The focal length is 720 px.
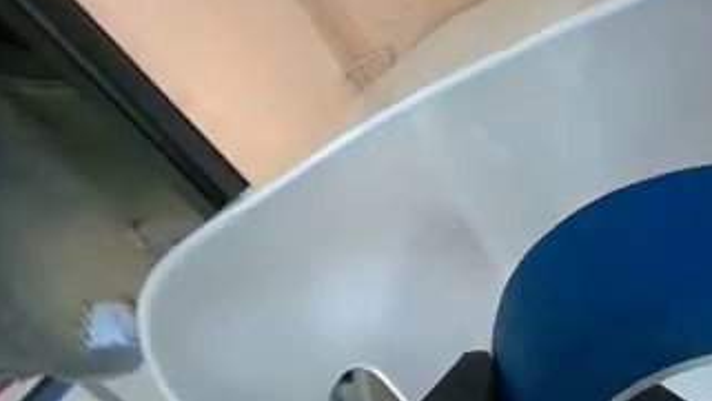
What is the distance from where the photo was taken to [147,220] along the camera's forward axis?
512 mm

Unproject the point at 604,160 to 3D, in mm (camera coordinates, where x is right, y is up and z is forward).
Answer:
(52, 9, 147)

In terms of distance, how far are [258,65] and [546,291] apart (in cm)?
9.8

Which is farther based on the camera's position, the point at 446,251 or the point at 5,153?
the point at 5,153

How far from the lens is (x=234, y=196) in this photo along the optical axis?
192 millimetres

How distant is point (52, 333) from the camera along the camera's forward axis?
1.827 feet

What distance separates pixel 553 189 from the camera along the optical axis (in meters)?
0.156

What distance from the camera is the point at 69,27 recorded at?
182 mm

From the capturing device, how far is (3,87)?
510mm

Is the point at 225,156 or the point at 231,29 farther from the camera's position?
the point at 225,156

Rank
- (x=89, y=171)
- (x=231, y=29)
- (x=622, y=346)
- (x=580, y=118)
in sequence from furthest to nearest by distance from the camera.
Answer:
(x=89, y=171) → (x=231, y=29) → (x=580, y=118) → (x=622, y=346)

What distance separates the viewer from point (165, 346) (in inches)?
4.02

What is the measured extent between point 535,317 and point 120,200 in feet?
1.484

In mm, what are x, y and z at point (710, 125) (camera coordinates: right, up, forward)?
(69, 15, 134)

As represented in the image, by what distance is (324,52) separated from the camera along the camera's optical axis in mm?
161

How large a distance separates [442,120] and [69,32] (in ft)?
0.295

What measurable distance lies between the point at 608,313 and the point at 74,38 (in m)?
0.149

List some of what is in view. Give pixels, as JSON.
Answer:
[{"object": "white tub", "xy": [333, 184]}]
